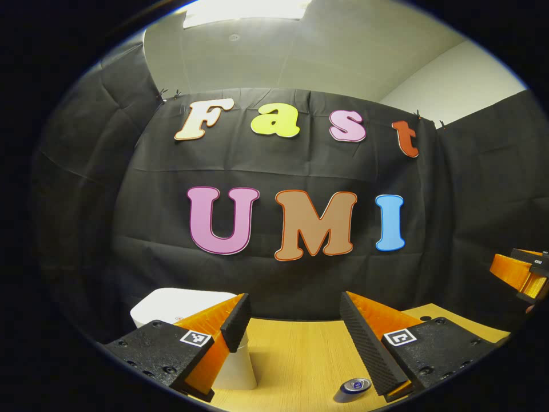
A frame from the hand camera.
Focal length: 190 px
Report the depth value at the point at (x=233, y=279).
662 millimeters
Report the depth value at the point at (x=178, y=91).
868 millimeters
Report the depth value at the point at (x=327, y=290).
650 millimeters
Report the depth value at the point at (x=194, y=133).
763 millimeters
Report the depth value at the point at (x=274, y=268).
663 millimeters
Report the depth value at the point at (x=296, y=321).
637 millimeters
